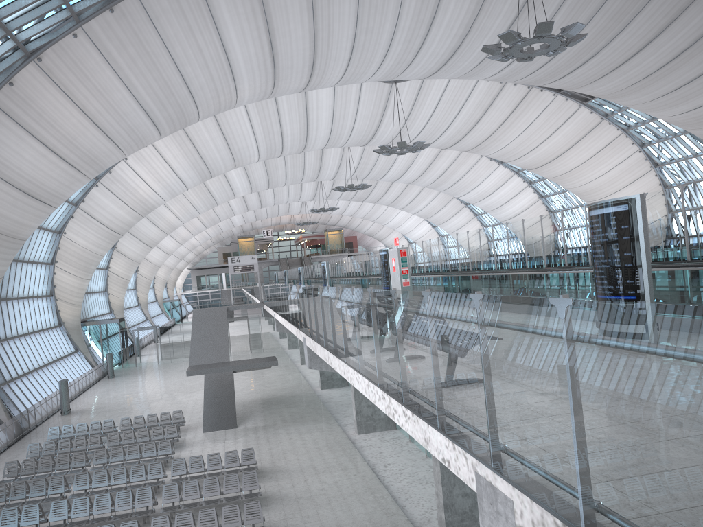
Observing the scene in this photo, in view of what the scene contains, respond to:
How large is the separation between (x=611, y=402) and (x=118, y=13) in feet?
80.8

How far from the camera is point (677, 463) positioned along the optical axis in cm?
206

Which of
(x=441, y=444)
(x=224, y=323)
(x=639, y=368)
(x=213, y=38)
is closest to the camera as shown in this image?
(x=639, y=368)

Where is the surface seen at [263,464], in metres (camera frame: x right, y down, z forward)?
(-2.97, 6.79, 20.51)

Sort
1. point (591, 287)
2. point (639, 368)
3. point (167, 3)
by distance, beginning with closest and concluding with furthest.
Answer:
point (639, 368) → point (591, 287) → point (167, 3)

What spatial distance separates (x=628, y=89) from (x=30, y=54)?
102 feet

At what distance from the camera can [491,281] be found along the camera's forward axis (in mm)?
14754

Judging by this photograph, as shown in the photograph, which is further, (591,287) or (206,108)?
(206,108)

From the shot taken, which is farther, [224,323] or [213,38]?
[224,323]

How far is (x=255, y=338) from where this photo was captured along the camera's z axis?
51.9 meters

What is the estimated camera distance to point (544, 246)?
596 inches

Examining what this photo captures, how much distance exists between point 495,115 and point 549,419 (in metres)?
47.5

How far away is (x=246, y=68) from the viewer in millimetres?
28121

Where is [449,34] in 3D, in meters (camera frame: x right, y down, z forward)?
(4.77, -11.17, 29.71)

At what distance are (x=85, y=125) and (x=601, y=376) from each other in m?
27.3

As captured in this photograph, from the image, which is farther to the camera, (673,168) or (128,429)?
(673,168)

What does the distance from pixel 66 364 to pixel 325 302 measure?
37068 mm

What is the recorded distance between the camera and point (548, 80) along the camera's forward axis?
3618cm

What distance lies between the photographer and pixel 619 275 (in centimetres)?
784

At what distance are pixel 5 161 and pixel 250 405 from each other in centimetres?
1547

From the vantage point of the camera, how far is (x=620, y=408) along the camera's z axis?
2343mm

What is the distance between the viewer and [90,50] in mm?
23387

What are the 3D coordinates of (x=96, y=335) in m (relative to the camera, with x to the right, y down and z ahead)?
(-20.74, 5.83, 49.51)
